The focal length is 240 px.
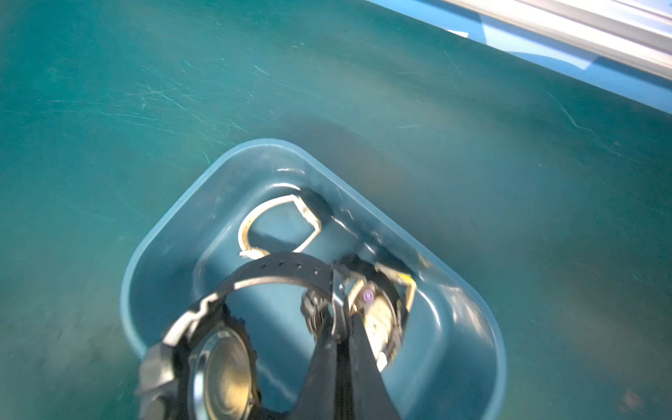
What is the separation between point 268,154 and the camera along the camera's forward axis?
0.635ft

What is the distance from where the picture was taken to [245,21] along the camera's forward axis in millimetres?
292

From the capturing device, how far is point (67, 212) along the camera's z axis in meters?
0.234

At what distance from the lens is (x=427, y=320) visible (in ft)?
0.706

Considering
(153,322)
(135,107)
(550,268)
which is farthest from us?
(135,107)

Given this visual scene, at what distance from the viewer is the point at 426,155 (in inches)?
10.06

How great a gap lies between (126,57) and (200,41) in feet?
0.286

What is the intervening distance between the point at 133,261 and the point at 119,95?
0.699ft

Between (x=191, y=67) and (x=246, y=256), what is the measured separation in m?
0.220

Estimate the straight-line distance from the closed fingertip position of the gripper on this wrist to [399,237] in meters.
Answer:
0.098

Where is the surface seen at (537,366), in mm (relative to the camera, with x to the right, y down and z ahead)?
(183, 138, 211)

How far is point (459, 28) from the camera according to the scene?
288mm

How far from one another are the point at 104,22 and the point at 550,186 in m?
0.547

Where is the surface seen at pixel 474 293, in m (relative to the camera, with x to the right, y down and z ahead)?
(0.098, 0.060, 0.166)

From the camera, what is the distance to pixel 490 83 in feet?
0.914

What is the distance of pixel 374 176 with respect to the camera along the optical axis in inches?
9.79

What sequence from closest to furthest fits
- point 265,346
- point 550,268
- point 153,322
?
1. point 153,322
2. point 265,346
3. point 550,268

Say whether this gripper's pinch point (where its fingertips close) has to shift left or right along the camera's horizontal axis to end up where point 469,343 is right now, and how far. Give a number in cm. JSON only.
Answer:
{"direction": "right", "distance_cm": 10.2}

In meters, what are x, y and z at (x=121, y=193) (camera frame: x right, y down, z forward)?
(-0.218, -0.009, 0.240)

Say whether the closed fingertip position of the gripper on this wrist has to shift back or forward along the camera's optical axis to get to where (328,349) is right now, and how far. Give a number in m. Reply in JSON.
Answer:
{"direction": "back", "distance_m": 0.017}

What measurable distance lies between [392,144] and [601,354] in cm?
26.6

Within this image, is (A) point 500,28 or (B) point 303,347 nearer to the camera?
(B) point 303,347

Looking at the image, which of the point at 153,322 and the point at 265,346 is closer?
the point at 153,322

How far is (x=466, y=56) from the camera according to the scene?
287mm

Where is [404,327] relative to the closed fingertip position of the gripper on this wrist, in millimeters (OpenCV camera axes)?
(48, 38, 85)

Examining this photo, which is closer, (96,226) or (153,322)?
(153,322)

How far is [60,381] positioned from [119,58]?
311mm
